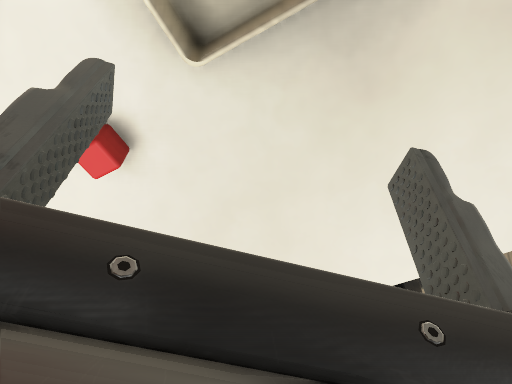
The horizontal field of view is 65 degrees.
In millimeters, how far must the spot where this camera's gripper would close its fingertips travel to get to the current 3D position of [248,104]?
105

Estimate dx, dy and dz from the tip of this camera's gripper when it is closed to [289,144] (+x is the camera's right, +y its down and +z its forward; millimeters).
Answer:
(20, -8, 117)

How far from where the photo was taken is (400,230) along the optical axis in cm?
31.1

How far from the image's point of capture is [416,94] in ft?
0.80

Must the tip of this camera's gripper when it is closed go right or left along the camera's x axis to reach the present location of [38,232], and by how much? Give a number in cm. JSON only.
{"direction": "left", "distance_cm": 3.5}

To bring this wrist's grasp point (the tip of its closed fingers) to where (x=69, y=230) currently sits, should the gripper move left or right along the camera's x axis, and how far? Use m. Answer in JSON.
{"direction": "left", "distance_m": 0.031}

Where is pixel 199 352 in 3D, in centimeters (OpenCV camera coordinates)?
(-0.7, 2.1, 5.3)

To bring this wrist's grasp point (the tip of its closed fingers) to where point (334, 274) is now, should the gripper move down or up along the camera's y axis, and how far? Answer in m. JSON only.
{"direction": "down", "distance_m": 0.038}

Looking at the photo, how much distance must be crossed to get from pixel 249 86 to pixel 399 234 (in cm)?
16.7

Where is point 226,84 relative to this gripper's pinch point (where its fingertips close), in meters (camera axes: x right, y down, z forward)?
(-0.021, -0.042, 0.093)

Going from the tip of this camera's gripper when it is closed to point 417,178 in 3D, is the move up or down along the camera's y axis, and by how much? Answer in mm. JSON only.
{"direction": "down", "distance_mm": 19}

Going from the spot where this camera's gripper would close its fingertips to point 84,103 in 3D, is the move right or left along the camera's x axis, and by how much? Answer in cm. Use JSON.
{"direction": "left", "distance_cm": 5.3}

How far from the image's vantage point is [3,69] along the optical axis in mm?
244

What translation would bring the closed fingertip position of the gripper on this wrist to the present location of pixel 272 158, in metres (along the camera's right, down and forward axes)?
(0.009, 0.000, 0.124)

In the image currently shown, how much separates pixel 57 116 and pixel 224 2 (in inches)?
5.47

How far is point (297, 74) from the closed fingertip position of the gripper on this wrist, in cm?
10.1

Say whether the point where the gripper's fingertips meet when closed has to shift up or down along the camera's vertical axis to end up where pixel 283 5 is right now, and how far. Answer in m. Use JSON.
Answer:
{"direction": "up", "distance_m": 0.070}

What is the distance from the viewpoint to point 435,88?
239mm

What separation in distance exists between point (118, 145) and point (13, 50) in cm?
7.9

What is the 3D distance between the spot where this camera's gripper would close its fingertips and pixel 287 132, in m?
0.11
